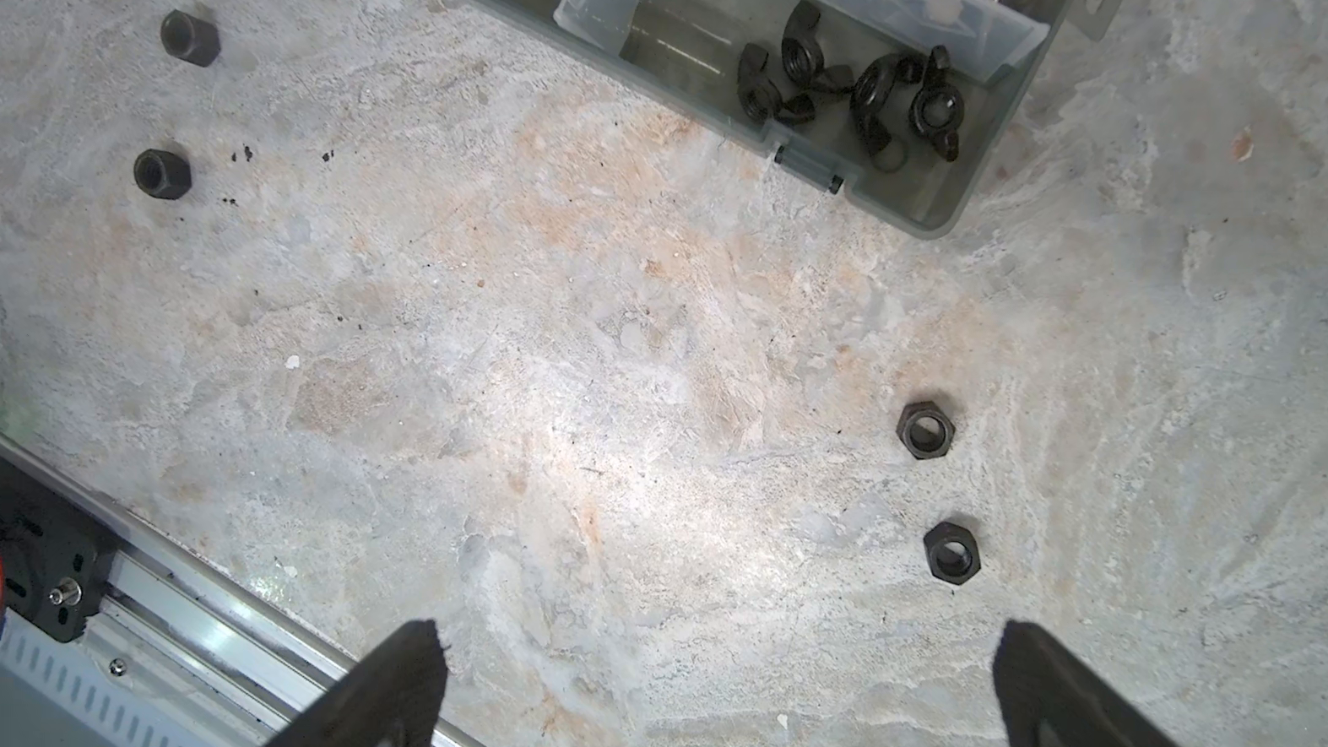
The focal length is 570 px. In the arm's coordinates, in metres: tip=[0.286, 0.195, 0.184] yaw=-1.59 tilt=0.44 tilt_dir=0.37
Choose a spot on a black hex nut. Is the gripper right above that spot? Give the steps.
Black hex nut: at (948, 543)
Spot straight below the gripper: (774, 423)
Offset right in the image ≈ 0.076 m
Offset up in the image ≈ -0.044 m
Image right, in the arm's axes = (cos(yaw), sin(yaw)) = (cos(-1.59), sin(-1.59)) = (-0.019, -1.000)
Image up, in the arm's axes = (-sin(yaw), cos(yaw)) = (1.000, -0.019)
Move = offset right · image right + offset up · image up = 0.076 · (-0.019, -1.000) + (-0.044) · (1.000, -0.019) = (-0.045, -0.075) m
Goal = tip + move = (0.286, 0.195) + (-0.045, -0.075) = (0.241, 0.120) m
Distance to move = √((-0.045)² + (-0.075)²) = 0.087 m
Lined up (within 0.02 m)? 0.087 ≥ 0.02, so no
